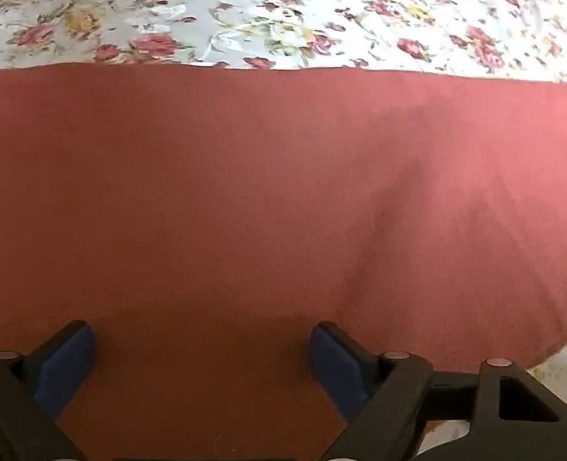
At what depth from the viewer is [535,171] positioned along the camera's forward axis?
236 millimetres

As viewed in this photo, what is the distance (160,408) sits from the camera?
133mm

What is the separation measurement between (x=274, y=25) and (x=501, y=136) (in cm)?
15.3

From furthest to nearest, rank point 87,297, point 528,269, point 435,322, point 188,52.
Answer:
1. point 188,52
2. point 528,269
3. point 435,322
4. point 87,297

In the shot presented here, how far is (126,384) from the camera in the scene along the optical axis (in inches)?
5.27

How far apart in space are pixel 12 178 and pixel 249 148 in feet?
0.331

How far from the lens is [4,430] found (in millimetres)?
62

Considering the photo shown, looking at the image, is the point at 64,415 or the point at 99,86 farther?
the point at 99,86

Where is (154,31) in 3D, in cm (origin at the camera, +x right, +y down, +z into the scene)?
(-7.3, -11.7, 25.1)

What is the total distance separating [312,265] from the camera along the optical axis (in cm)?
17.2

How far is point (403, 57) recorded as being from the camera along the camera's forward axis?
0.925ft

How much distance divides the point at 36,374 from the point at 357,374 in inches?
2.93

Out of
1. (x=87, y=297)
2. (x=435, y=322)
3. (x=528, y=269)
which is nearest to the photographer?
(x=87, y=297)

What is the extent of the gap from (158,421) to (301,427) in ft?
0.146

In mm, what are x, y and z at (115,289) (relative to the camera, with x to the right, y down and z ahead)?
(-56, 20, 150)

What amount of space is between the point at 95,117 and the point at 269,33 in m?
0.129

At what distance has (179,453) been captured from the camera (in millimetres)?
126

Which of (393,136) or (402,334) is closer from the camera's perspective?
(402,334)

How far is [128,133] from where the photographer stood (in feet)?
0.629

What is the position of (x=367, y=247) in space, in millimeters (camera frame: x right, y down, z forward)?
(33, 7, 182)

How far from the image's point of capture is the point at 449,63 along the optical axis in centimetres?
29.1

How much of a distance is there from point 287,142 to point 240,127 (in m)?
0.022

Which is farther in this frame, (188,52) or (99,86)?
(188,52)
